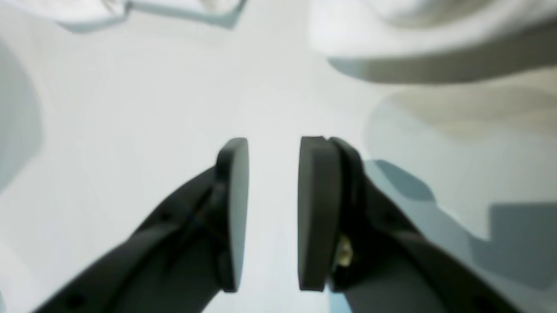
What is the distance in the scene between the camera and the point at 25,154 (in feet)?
0.984

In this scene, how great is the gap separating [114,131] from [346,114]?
0.164 metres

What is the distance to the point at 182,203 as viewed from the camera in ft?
0.292

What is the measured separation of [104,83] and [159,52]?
54mm

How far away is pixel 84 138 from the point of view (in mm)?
257

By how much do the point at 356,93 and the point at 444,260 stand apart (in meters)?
0.090

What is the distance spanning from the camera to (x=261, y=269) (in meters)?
0.186

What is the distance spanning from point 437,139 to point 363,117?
0.030 metres

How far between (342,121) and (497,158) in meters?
0.059

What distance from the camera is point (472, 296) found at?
5.9cm

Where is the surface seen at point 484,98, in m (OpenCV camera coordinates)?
(0.069, -0.019, 0.119)

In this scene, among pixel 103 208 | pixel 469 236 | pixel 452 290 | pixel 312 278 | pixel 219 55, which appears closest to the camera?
pixel 452 290

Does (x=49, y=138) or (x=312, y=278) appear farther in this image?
(x=49, y=138)

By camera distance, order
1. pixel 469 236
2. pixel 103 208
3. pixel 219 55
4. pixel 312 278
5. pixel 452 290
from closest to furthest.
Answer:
pixel 452 290 → pixel 312 278 → pixel 469 236 → pixel 219 55 → pixel 103 208

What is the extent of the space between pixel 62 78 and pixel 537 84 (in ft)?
0.918

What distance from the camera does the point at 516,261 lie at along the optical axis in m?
0.117

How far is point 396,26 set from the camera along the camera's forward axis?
110mm

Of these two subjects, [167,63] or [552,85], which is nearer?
[552,85]

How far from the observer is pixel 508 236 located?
4.65 inches

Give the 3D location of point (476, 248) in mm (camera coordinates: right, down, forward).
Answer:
(72, 33, 124)

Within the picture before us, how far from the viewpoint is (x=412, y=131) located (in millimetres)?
134

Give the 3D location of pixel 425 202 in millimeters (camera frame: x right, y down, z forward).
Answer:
(56, 18, 134)
